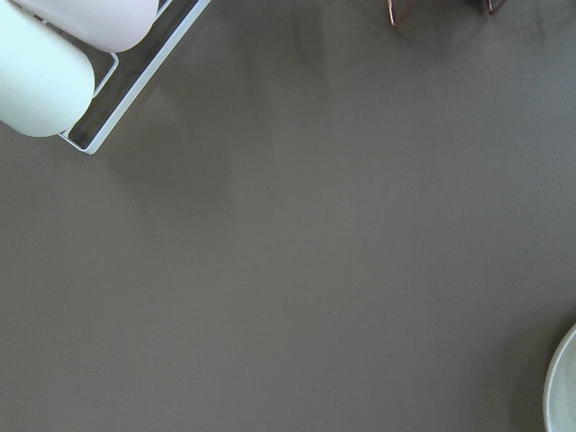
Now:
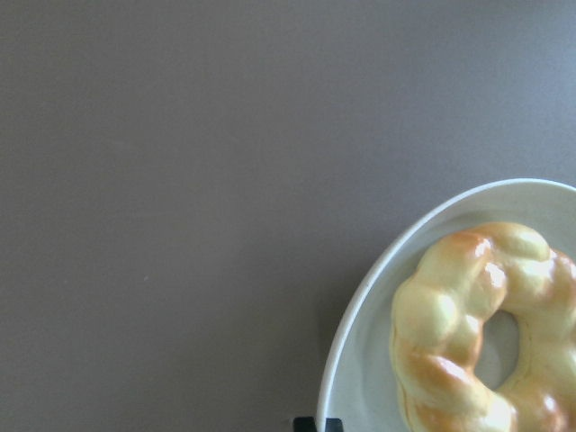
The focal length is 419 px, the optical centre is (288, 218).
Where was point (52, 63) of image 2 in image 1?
[488, 215]
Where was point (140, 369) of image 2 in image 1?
[517, 352]
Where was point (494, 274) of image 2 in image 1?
out of view
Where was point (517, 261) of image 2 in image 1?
out of view
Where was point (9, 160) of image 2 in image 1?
[470, 256]
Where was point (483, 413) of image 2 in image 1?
out of view
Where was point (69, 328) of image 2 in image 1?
[489, 329]
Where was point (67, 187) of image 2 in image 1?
[491, 268]
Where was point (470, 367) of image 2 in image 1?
out of view
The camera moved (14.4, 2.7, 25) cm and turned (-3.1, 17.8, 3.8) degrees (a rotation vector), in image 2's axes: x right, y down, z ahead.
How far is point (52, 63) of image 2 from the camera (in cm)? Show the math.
Same point in image 1: (488, 215)
Lens distortion: small
With the camera's turn undone = (488, 215) rotated by (3.1, -17.8, -3.8) degrees = (344, 185)
Parallax in x = 344 - 52 = 292 px
Pixels from centre = 344 - 288 = 56 px
Depth = (focal length * move right - pixels from centre * move ahead) / parallax = (419 * 14.4 - 56 * 25) / 292 = (6033.6 - 1400) / 292 = 4633.6 / 292 = 15.9 cm
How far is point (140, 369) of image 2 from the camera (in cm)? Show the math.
Same point in image 1: (517, 352)
Lens distortion: small
With the camera's turn undone = (517, 352) rotated by (3.1, -17.8, -3.8) degrees = (373, 305)
Parallax in x = 373 - 140 = 233 px
Pixels from centre = 373 - 288 = 85 px
Depth = (focal length * move right - pixels from centre * move ahead) / parallax = (419 * 14.4 - 85 * 25) / 233 = (6033.6 - 2125) / 233 = 3908.6 / 233 = 16.8 cm
